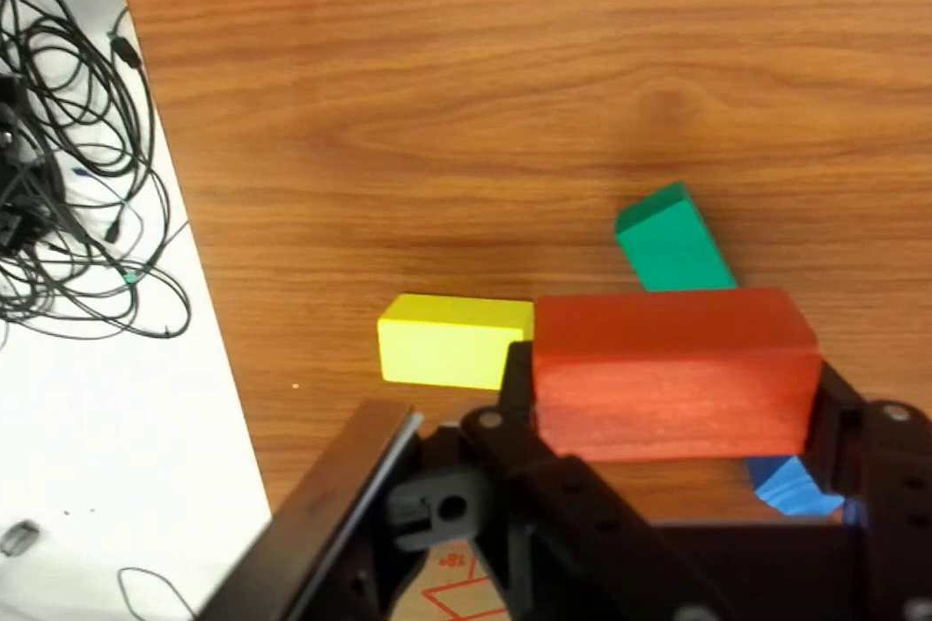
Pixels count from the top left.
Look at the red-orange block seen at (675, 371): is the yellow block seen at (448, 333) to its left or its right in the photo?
left
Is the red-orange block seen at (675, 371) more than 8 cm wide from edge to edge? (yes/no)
no
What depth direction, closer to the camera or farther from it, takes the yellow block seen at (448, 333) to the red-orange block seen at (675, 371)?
closer
